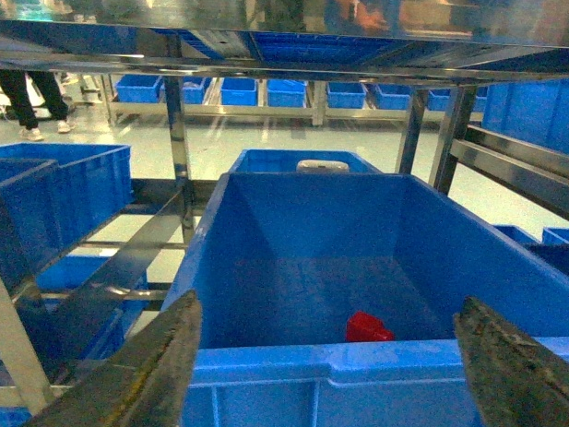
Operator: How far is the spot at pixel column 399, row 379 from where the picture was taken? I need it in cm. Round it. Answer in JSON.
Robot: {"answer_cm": 22}
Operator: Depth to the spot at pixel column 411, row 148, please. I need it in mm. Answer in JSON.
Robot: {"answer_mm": 1078}
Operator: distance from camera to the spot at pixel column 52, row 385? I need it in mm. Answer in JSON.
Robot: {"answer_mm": 497}
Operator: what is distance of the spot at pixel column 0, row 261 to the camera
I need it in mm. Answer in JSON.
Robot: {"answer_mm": 367}
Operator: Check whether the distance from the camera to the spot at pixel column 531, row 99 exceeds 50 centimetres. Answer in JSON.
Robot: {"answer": true}
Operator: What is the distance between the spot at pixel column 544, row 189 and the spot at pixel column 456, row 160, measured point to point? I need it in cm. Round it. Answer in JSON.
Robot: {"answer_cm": 38}
